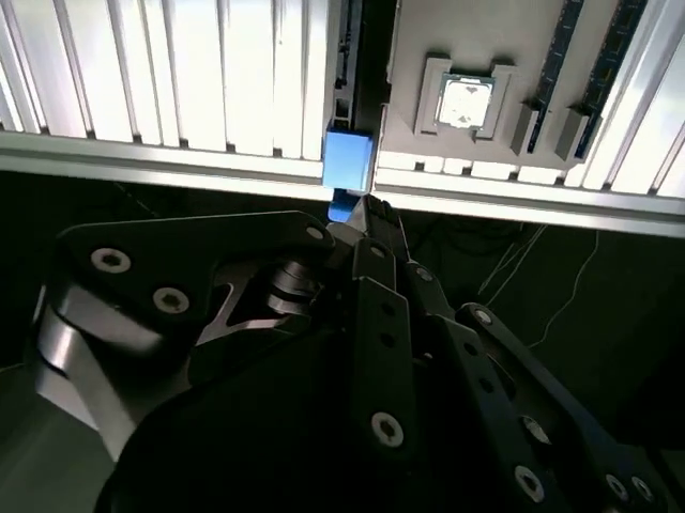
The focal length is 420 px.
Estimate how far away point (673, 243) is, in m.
1.345
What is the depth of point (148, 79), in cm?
33.0
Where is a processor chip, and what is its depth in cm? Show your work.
Location: (465, 95)
Edges: (439, 96), (488, 106)
Size in pixels = sqrt((488 - 439)^2 + (106 - 96)^2) = 50 px
True size ≈ 3.6 cm
Distance = focal length * true size / size in pixels = 420 * 3.6 / 50 = 30.2 cm
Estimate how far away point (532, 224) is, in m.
1.322
